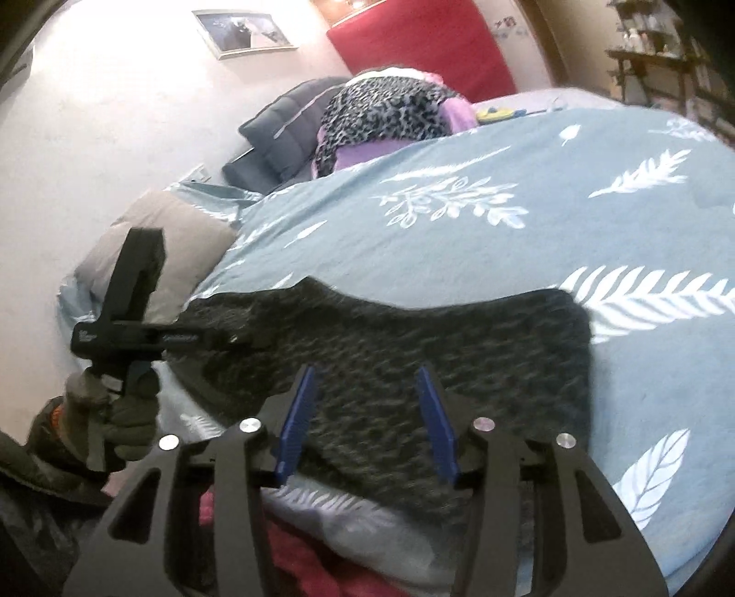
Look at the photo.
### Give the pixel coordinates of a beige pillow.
(170,239)

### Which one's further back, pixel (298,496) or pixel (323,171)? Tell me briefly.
From the camera's viewpoint, the farther of pixel (298,496) and pixel (323,171) is pixel (323,171).

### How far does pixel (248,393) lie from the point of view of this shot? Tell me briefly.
Along the camera's viewing axis, pixel (248,393) is 26.0 cm out.

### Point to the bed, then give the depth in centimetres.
(506,221), 32.2 cm

